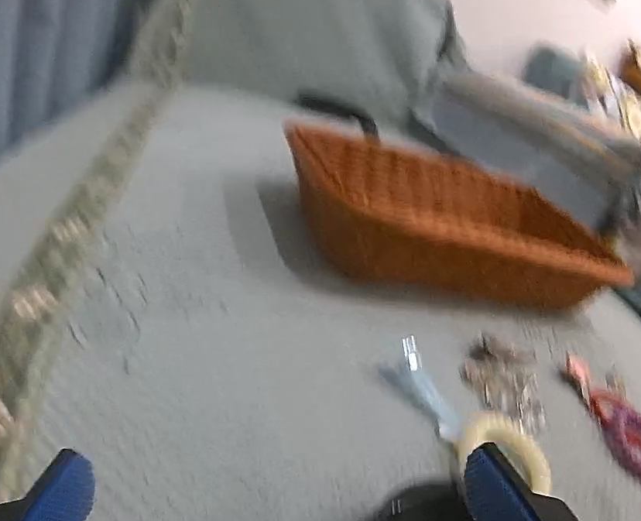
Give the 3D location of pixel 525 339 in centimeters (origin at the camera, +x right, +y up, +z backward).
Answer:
(15.0, -5.3, -32.0)

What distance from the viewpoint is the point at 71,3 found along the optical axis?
2.127ft

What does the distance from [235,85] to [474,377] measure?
103.5 cm

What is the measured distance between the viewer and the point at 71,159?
0.426 metres

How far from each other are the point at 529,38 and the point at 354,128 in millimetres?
904

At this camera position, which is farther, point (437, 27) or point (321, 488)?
point (437, 27)

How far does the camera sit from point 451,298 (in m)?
0.342

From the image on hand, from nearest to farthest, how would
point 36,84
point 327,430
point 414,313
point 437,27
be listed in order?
point 327,430
point 414,313
point 36,84
point 437,27

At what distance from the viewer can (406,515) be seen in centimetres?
14.8

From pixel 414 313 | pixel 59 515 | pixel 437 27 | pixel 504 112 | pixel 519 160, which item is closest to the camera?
pixel 59 515

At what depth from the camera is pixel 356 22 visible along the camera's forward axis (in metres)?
1.149

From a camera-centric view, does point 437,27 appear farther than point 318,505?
Yes

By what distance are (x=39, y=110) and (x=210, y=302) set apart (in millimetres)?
597

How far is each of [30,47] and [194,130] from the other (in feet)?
0.993

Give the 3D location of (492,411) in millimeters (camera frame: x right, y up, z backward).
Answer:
(95, -79, -238)

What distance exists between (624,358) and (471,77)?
3.125ft

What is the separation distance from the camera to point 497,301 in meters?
0.354

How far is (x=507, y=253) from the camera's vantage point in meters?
0.292

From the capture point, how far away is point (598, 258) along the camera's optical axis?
1.290 feet

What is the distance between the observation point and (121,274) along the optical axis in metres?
0.260

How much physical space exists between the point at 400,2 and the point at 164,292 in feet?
3.966

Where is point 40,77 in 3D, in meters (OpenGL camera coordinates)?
(-0.422, 0.300, -0.610)

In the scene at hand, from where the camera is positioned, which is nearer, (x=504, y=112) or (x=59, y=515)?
(x=59, y=515)
